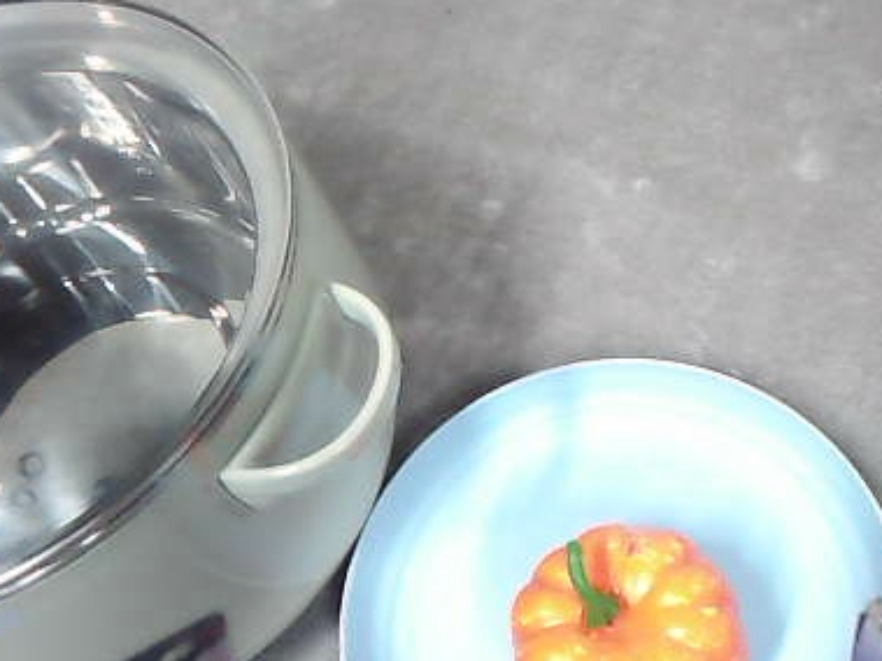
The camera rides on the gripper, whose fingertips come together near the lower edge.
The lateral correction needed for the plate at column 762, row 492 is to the right.
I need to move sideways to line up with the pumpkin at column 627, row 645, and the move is 2.6 centimeters right.
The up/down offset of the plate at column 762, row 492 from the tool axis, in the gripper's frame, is 9.1 centimeters down.
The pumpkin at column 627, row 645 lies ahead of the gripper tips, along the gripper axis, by 16.8 centimeters.
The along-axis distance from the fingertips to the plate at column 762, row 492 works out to 25.0 centimeters.
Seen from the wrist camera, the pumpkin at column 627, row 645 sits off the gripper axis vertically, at 10.7 centimeters down.
